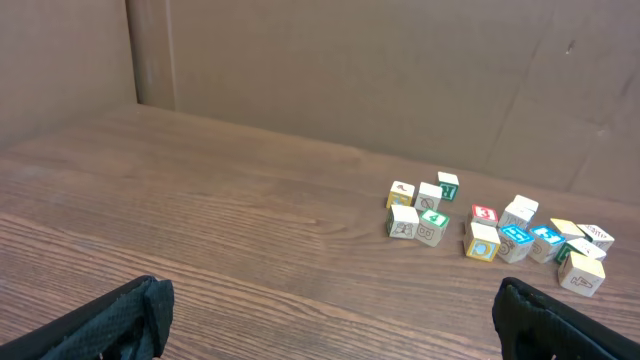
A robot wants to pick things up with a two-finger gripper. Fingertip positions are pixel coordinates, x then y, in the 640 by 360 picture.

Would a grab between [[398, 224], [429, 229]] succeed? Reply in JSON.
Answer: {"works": false, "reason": "too_narrow"}

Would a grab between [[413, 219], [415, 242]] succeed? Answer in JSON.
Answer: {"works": true}

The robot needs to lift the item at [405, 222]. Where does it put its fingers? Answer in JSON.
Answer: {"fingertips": [[380, 222], [448, 238]]}

